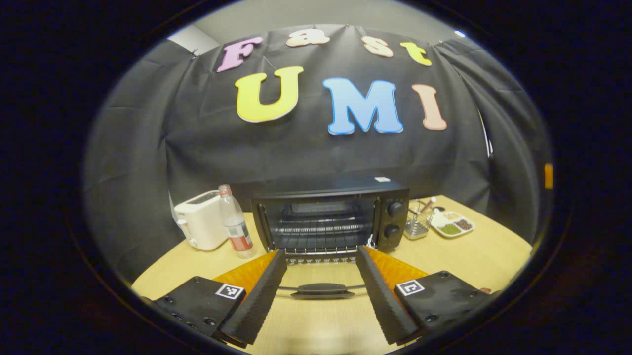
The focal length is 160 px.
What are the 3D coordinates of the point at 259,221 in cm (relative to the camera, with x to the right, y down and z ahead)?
(-13.6, 11.0, 34.9)

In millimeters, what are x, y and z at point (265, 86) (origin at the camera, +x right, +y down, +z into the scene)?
(-250, -525, 608)

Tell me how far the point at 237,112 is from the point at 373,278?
808mm

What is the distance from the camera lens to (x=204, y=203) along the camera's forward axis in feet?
1.302

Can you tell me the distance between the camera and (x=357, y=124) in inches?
25.06

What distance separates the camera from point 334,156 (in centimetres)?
66.6

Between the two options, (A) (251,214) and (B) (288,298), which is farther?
(A) (251,214)

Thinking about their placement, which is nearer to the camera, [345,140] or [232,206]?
[232,206]

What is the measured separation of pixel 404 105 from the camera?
1.999 ft

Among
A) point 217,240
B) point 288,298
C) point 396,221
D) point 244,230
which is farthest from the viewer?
point 217,240

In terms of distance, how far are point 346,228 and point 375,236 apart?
111 millimetres

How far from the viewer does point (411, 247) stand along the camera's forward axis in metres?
0.356

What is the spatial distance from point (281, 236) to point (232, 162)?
46.4cm

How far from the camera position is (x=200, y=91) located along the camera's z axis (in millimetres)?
583

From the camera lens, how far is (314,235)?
17.06 inches

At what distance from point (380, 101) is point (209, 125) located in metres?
0.848

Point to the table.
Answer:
(473, 251)

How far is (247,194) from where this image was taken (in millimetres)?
693
